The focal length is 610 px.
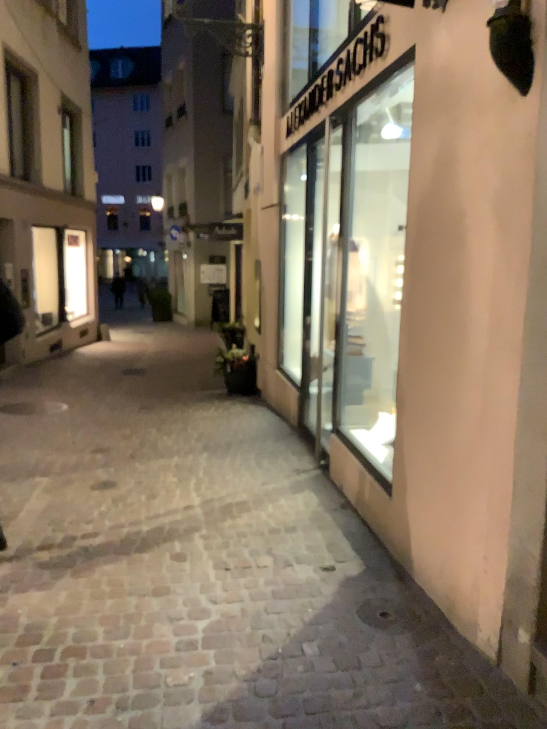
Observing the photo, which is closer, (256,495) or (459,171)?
(459,171)

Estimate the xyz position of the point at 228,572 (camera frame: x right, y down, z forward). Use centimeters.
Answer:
(-21, 102, 288)

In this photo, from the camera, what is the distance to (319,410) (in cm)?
442

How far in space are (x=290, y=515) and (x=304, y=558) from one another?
54 cm

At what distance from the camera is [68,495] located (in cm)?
391

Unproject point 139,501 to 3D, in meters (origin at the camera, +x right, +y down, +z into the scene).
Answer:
(-0.82, 0.90, 3.80)

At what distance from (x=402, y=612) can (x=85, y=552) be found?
1.58m

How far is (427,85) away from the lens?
267cm

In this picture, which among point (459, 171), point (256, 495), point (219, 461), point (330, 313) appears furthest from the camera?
point (219, 461)

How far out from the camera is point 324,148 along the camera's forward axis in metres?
4.12

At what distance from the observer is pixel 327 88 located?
4.32m

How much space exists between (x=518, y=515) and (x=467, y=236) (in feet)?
3.35

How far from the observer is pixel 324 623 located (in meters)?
2.45

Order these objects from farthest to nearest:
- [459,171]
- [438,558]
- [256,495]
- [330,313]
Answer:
[330,313] > [256,495] > [438,558] > [459,171]

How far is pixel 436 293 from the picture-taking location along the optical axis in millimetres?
2602

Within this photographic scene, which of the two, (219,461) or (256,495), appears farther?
(219,461)

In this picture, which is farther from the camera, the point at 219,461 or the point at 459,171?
the point at 219,461

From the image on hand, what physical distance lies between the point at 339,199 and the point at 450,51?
171 centimetres

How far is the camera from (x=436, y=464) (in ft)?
8.60

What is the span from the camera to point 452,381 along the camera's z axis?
2.46 m

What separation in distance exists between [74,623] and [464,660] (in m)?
1.50

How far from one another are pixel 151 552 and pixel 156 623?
0.66 meters

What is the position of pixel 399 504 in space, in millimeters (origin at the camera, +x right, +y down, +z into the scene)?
(620, 724, 3002)
